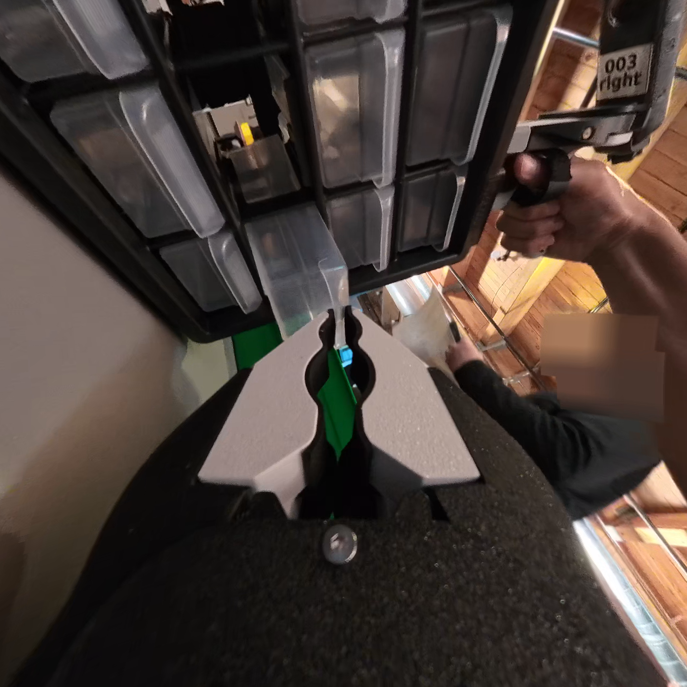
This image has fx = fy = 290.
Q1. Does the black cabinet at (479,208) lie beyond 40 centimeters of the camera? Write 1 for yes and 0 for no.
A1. 0

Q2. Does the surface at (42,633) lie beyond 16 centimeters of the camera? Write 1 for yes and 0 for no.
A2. 0

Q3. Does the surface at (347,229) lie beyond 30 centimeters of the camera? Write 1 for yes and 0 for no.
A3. 0

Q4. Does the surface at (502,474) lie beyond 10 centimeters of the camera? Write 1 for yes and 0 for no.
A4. 0

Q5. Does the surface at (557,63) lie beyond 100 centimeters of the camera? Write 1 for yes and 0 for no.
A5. 1

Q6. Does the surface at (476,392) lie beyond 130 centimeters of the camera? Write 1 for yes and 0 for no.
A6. 0

